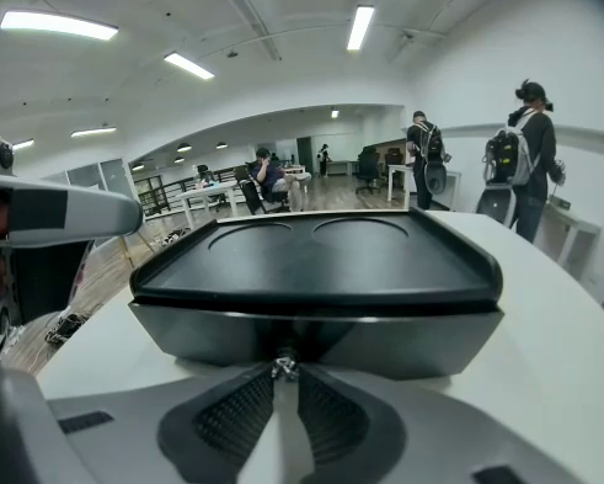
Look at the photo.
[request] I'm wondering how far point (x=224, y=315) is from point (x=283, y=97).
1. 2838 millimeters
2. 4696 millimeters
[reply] 2.
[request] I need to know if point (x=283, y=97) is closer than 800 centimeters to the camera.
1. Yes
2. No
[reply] 1.
